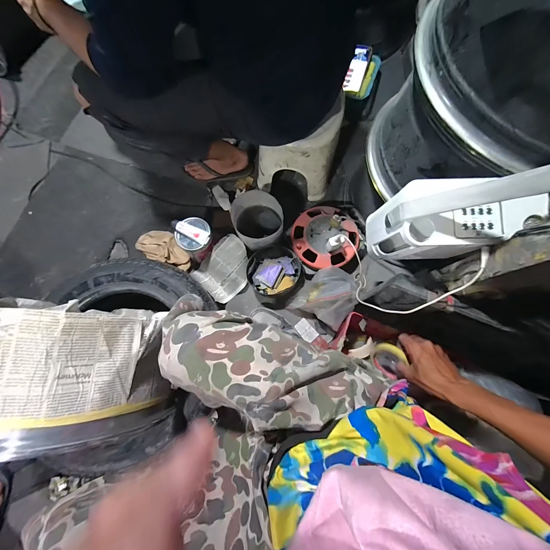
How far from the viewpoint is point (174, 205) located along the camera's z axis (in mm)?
897

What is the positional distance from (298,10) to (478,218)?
1.476ft

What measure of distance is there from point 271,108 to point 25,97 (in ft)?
4.159

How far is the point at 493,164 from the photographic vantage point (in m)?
0.379

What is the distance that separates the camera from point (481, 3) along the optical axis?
0.323 m

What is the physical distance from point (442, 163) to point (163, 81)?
21.79 inches

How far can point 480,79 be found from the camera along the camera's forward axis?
34.7cm

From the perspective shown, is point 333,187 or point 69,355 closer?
point 69,355

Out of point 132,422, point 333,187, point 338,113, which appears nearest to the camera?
point 132,422

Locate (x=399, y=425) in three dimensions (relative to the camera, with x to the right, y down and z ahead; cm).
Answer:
(14.4, 17.4, 28.5)

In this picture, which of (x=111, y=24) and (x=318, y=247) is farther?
(x=318, y=247)

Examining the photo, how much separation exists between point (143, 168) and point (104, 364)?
0.797m

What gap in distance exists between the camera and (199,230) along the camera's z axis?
705 mm

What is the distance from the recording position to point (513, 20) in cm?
29.0

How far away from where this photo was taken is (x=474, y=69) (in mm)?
348

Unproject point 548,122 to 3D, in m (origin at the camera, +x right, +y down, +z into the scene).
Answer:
(0.365, -0.203, 0.328)

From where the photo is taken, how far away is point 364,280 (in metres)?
0.813

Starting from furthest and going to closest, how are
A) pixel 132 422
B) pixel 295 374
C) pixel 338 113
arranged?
1. pixel 338 113
2. pixel 132 422
3. pixel 295 374

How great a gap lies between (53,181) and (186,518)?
3.875 ft

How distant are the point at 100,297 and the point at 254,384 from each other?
62.8cm

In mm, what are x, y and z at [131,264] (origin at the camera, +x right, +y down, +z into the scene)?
(-396, -29, 679)

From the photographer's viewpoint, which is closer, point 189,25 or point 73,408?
point 73,408

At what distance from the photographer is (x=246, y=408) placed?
0.342 metres
